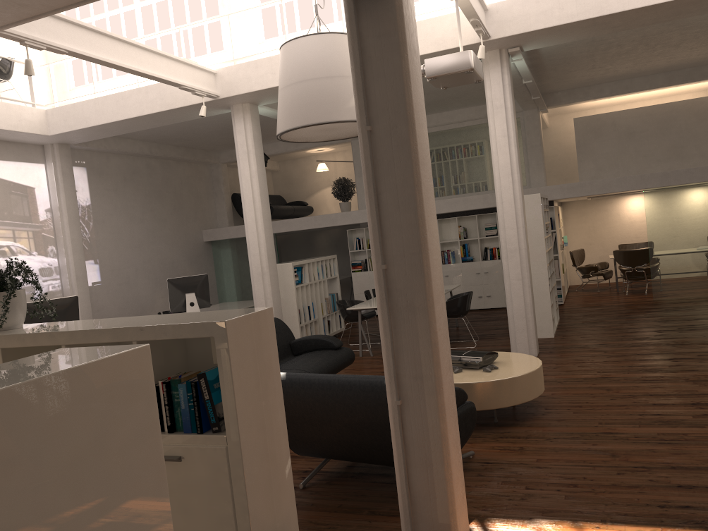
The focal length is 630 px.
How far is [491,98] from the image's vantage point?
10139 mm

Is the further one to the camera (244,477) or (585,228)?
(585,228)

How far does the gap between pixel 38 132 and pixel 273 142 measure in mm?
7388

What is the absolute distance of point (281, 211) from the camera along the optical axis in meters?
20.1

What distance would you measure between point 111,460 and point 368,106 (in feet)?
9.08

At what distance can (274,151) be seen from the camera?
18.7 metres

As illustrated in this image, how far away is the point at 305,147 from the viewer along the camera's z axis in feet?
60.1

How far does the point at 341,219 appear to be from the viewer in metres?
17.1

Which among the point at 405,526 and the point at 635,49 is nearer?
the point at 405,526

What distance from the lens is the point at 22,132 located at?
12109 mm

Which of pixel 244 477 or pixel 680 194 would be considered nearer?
pixel 244 477

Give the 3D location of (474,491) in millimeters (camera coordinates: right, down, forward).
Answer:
(1036, 1944, 5387)

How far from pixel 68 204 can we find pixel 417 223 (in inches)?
455

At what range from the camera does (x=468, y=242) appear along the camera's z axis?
16711 mm

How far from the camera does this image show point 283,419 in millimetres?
3921

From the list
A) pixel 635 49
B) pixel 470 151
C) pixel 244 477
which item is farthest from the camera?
pixel 470 151

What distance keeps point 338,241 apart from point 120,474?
785 inches

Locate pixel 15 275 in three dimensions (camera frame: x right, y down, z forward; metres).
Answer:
(-2.42, 0.07, 4.46)

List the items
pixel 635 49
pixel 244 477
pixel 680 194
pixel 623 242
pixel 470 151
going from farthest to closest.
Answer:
pixel 623 242 > pixel 470 151 > pixel 680 194 > pixel 635 49 > pixel 244 477

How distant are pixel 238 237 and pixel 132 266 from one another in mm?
3470

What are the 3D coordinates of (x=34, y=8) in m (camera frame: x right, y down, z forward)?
(-3.30, -2.66, 6.46)

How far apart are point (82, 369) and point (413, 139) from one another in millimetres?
2600

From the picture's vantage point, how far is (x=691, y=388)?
25.0 ft
